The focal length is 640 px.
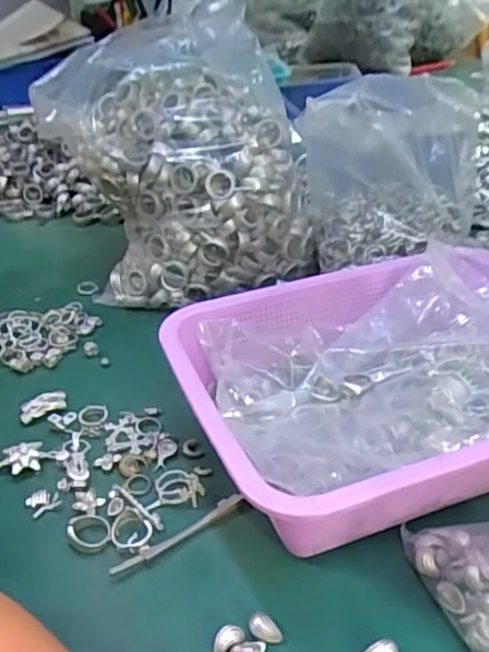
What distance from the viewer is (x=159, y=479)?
43.6 cm

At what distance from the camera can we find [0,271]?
71.4 centimetres

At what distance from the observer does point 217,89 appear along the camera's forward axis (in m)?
0.621

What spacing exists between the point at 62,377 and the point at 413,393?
290mm

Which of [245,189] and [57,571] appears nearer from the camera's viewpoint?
[57,571]

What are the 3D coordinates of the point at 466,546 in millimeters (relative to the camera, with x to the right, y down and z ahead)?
(130, 129, 366)

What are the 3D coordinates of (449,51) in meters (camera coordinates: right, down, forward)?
(0.445, -0.594, 1.444)

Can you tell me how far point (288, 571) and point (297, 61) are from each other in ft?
4.130

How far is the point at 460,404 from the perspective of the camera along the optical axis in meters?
0.434

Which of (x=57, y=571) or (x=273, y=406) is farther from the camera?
(x=273, y=406)

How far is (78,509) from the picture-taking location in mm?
417

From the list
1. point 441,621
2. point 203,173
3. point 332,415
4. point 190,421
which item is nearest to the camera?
point 441,621

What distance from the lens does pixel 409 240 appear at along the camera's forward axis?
1.955ft

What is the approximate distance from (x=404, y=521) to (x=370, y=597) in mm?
58

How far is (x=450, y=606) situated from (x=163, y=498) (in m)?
0.190

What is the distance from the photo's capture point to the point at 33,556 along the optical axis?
390 mm

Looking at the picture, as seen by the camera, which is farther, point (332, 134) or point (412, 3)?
point (412, 3)

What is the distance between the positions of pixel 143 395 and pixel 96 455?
69 millimetres

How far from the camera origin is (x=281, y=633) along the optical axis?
33.9 cm

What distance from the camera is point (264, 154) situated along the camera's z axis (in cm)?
57.1

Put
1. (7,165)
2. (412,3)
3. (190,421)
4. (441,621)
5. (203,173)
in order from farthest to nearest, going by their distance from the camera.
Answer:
1. (412,3)
2. (7,165)
3. (203,173)
4. (190,421)
5. (441,621)

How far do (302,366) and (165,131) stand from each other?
257 millimetres

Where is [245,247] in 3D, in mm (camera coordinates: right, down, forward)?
(0, -71, 587)
